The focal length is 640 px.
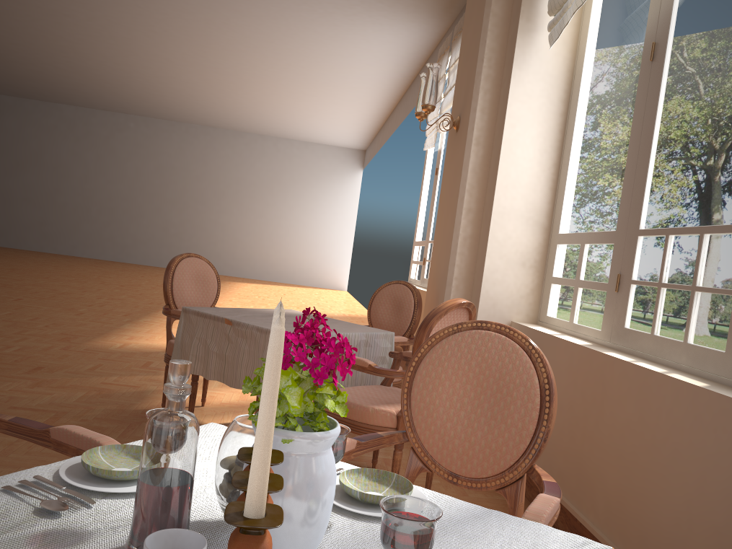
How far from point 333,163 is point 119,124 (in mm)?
5868

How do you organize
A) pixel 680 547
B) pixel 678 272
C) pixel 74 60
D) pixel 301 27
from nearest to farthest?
1. pixel 680 547
2. pixel 678 272
3. pixel 301 27
4. pixel 74 60

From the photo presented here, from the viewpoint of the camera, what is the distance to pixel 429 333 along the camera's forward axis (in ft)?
8.45

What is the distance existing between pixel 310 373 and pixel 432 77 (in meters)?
3.46

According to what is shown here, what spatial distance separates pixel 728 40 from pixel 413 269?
5.57 m

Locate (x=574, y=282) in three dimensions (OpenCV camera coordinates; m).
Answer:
(1.05, 0.04, 3.21)

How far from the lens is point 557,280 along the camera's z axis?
135 inches

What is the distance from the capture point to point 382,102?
12.2 metres

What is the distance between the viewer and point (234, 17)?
28.4 ft

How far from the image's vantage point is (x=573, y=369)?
2.75 meters

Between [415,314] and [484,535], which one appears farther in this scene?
[415,314]

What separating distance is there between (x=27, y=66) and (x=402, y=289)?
12566 mm

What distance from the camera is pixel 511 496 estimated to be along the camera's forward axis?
150cm

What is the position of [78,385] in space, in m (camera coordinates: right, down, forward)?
(-1.82, 0.70, 4.04)

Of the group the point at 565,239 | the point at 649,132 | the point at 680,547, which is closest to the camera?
the point at 680,547

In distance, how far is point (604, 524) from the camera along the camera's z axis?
233 cm

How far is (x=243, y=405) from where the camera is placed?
4.10m

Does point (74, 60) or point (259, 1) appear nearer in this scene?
point (259, 1)

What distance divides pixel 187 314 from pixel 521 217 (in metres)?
1.88

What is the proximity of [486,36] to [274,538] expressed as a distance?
11.6 ft

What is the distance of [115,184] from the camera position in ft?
57.1

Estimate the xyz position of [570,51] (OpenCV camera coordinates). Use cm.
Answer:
(114, -124, 358)

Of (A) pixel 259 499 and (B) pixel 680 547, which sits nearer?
(A) pixel 259 499
